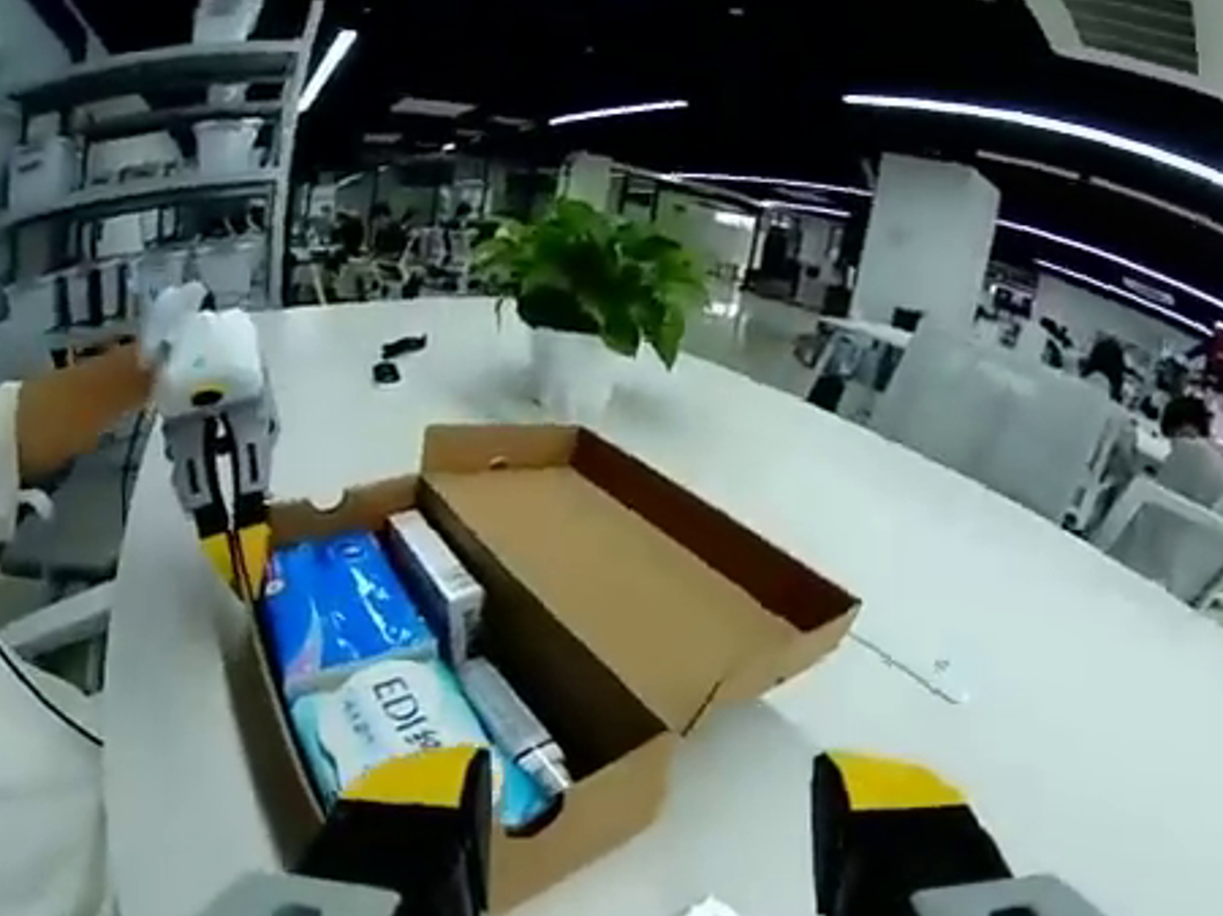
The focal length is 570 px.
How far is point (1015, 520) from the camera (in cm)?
80.1
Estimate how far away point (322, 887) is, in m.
0.053
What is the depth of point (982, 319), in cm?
447.8
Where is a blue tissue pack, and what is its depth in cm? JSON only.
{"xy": [335, 607], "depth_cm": 31.6}
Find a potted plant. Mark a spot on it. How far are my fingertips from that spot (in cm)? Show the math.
Where the fingertips would meet: pixel (681, 733), depth ≈ 12.8 cm
Potted plant: pixel (601, 284), depth ≈ 76.1 cm
Ahead = object depth - fingertip depth = 76.1 - 12.8 = 63.3 cm
Right of the fingertips ≈ -5.5 cm
Down from the fingertips ≈ -35.7 cm
Total distance = √(ahead² + right² + down²) = √(63.3² + (-5.5)² + (-35.7)²) = 72.9 cm
